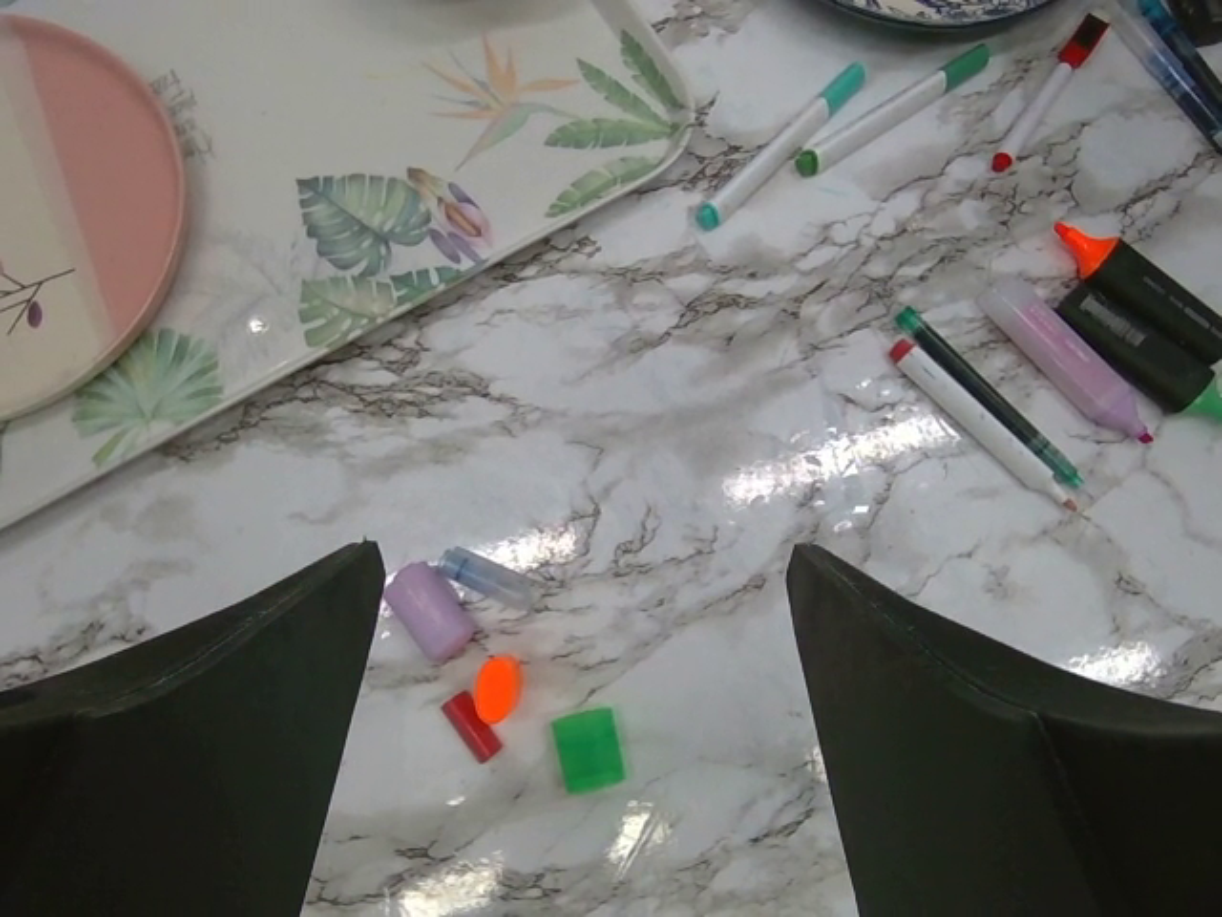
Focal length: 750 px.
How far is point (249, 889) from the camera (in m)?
0.097
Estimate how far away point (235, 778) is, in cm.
9.4
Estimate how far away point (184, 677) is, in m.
0.083
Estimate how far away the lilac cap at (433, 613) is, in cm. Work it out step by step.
True size: about 4.3 cm
Edge pixels: (400, 569), (460, 649)
Apparent size = sqrt((460 - 400)^2 + (649 - 569)^2) = 100 px
Depth = focal length * true size / apparent size = 750 * 4.3 / 100 = 32.2 cm
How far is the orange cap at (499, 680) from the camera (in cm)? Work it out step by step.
True size: about 2.5 cm
Edge pixels: (499, 658), (499, 721)
Apparent size = 721 - 658 = 63 px
Depth = focal length * true size / apparent size = 750 * 2.5 / 63 = 29.8 cm
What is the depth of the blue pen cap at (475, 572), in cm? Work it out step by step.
True size: about 4.4 cm
Edge pixels: (441, 556), (531, 598)
Apparent size = sqrt((531 - 441)^2 + (598 - 556)^2) = 99 px
Depth = focal length * true size / apparent size = 750 * 4.4 / 99 = 33.3 cm
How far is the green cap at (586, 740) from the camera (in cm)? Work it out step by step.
True size: about 3.1 cm
Edge pixels: (580, 714), (598, 788)
Apparent size = sqrt((598 - 580)^2 + (788 - 714)^2) = 76 px
Depth = focal length * true size / apparent size = 750 * 3.1 / 76 = 30.6 cm
